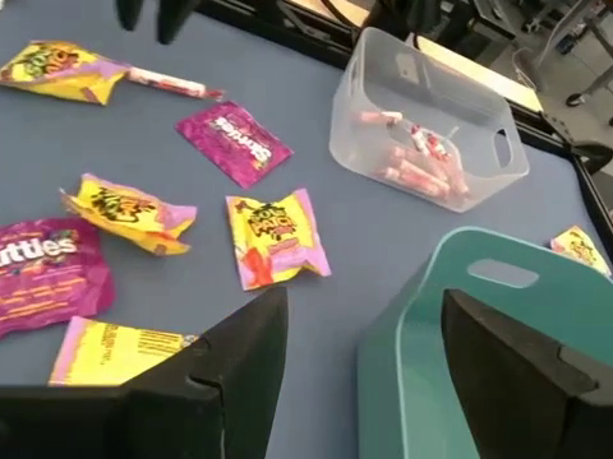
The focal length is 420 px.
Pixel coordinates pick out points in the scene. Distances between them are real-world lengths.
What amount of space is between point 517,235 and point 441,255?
28.8cm

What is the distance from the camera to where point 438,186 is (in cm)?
41.8

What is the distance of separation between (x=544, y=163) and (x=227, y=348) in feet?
2.13

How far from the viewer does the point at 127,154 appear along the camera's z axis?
322 millimetres

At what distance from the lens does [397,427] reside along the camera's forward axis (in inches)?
8.28

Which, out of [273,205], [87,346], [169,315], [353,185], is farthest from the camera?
[353,185]

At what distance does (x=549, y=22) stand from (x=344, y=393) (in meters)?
4.26

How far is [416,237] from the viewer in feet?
1.32

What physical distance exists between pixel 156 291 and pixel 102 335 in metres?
0.04

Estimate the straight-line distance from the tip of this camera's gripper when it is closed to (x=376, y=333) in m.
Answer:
0.17

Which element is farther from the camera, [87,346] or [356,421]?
[356,421]

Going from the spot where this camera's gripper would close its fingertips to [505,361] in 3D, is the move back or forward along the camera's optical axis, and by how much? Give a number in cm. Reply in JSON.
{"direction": "back", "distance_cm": 3.5}

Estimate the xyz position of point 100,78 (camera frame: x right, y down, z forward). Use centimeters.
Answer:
(-15.9, -11.7, 32.8)

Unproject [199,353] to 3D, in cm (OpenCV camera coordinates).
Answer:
(-1.7, 2.0, 6.8)

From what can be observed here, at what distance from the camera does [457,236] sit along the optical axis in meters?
0.24

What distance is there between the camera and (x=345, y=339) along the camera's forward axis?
0.31 metres

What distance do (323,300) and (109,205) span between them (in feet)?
0.54

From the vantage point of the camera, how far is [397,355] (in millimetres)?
229

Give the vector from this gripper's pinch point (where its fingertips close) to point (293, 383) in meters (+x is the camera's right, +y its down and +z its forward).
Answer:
(-0.026, 0.084, 0.169)

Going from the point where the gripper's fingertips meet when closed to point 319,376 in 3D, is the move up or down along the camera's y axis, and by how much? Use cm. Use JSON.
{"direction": "down", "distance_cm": 8.4}

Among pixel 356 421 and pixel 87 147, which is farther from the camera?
pixel 87 147

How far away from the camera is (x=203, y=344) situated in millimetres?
72

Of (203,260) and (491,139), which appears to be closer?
(203,260)

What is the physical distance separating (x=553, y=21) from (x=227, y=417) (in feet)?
14.48

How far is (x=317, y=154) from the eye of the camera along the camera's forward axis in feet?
1.34

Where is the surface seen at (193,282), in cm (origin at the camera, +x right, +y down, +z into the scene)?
(-7.7, 3.6, 28.9)

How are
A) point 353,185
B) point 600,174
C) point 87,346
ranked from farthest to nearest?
1. point 600,174
2. point 353,185
3. point 87,346
